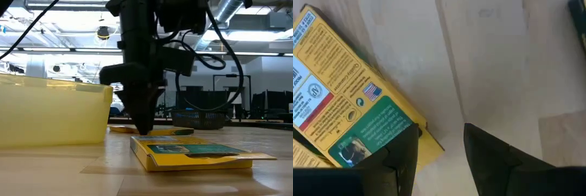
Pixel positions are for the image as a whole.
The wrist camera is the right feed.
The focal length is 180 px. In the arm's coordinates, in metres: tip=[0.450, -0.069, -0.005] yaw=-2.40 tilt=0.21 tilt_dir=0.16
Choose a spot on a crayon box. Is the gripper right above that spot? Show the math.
Crayon box: at (339, 117)
Where the gripper would land: (443, 128)
Error right in the image ≈ -0.062 m
Error up in the image ≈ 0.009 m
Image right, in the arm's axes = (cos(yaw), sin(yaw)) = (cos(-2.40), sin(-2.40)) = (-0.737, -0.675)
Image up, in the arm's axes = (-sin(yaw), cos(yaw)) = (0.675, -0.737)
Move = error right × image right + error up × image up = -0.062 × (-0.737, -0.675) + 0.009 × (0.675, -0.737) = (0.052, 0.035) m
Goal = tip + move = (0.450, -0.069) + (0.052, 0.035) = (0.502, -0.034) m
Distance to move = √(0.052² + 0.035²) = 0.063 m
Lined up (within 0.02 m)? 0.063 ≥ 0.02, so no
